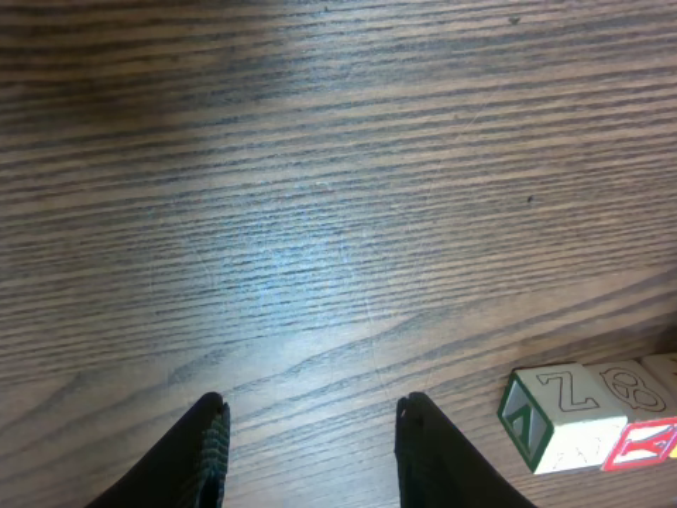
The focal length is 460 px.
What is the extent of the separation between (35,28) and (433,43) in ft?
0.313

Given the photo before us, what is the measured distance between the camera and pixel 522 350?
7.49 inches

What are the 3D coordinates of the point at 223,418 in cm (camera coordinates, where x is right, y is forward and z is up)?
(-2.2, 8.8, -3.2)

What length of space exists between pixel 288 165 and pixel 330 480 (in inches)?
6.11

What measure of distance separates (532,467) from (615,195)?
0.108m

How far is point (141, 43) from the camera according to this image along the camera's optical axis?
0.344 feet

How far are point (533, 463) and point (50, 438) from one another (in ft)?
0.609

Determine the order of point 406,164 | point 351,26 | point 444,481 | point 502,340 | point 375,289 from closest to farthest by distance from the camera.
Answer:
point 444,481
point 351,26
point 406,164
point 375,289
point 502,340

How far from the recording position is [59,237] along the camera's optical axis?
124mm

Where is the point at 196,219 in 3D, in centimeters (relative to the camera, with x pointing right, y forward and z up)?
(-4.1, 13.1, 1.0)

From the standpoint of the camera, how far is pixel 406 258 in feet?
0.505

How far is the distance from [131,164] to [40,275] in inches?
1.81

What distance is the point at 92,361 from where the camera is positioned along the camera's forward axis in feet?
0.488

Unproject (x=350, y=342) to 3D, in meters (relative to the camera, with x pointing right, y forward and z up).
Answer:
(0.004, 0.168, -0.032)

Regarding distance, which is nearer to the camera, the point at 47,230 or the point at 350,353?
the point at 47,230

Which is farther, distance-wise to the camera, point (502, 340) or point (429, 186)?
point (502, 340)

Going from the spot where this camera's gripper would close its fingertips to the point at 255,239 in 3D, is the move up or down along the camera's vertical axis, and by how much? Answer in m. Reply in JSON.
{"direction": "up", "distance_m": 0.038}

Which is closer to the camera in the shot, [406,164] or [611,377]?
[406,164]

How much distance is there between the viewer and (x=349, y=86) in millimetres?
121

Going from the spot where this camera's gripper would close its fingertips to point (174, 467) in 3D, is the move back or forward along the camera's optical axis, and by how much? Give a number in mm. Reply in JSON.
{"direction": "back", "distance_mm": 32}

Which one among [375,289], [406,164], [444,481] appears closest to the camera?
[444,481]

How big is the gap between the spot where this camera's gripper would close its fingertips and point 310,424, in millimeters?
100

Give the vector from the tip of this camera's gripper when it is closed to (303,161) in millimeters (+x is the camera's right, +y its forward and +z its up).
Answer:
(-3, 34, 60)

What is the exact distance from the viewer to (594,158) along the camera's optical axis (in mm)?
149

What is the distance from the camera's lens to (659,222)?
0.169 metres

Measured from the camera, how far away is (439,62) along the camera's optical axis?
4.83 inches

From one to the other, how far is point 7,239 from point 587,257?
7.43 inches
